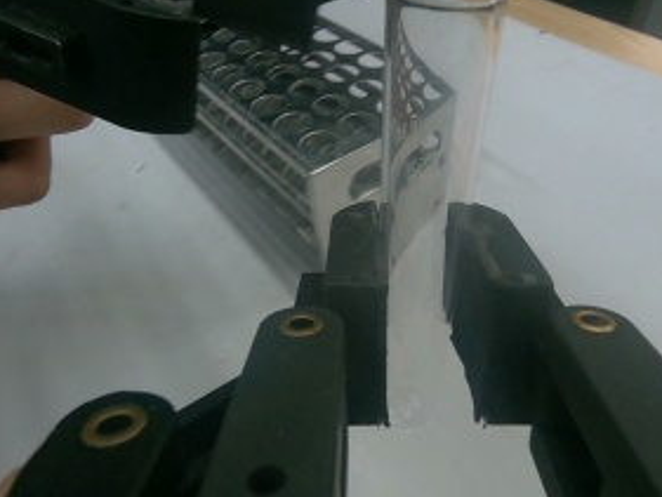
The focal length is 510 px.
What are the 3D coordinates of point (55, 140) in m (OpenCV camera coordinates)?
(-0.206, -0.082, 0.406)

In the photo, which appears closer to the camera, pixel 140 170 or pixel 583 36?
pixel 140 170

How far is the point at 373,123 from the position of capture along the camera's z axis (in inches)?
9.79

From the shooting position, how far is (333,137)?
0.800 feet

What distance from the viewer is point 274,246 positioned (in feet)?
0.992

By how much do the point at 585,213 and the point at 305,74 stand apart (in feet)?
0.594

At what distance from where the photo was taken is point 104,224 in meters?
0.332

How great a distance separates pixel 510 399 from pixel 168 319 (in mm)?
225

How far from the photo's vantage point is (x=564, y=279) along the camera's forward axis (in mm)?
260

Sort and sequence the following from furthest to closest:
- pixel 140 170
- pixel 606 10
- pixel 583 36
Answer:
1. pixel 606 10
2. pixel 583 36
3. pixel 140 170

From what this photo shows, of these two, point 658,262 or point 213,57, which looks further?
point 213,57

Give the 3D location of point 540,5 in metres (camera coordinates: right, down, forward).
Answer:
(0.230, -0.266, 0.541)

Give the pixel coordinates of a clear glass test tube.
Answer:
[434, 109]

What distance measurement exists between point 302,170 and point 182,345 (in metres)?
0.107

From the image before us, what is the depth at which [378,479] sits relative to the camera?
0.204 m

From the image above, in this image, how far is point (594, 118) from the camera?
1.161 feet

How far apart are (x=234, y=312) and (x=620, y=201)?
23.4 cm

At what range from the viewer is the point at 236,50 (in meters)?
0.319
